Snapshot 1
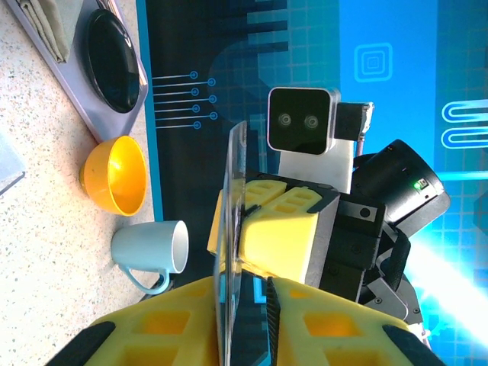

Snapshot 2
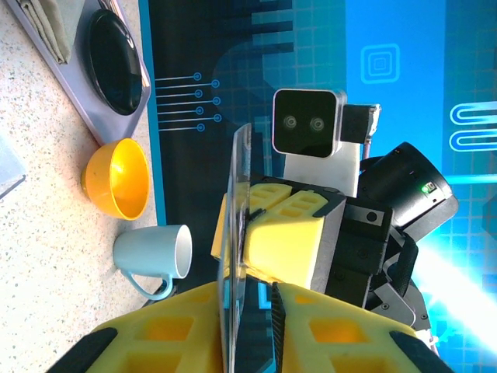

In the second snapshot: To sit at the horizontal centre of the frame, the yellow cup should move right.
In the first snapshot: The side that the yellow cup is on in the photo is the left.
